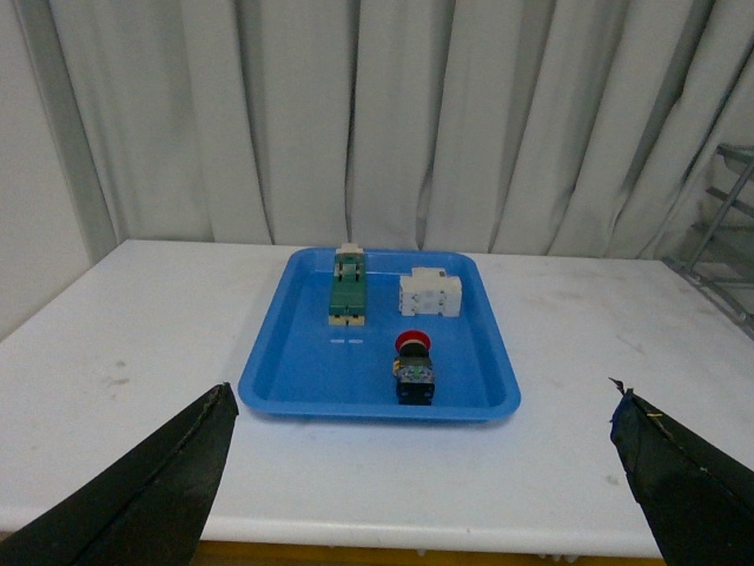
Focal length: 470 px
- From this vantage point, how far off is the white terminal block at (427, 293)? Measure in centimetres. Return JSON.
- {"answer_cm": 57.7}
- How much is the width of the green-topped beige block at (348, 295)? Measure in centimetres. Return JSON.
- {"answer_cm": 4.3}
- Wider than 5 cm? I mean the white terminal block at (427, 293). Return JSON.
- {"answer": true}
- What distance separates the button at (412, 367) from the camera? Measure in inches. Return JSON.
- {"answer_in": 18.0}
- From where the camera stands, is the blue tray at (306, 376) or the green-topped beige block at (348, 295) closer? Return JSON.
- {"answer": "blue tray"}
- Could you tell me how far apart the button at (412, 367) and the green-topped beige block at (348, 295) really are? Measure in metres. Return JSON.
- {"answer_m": 0.154}
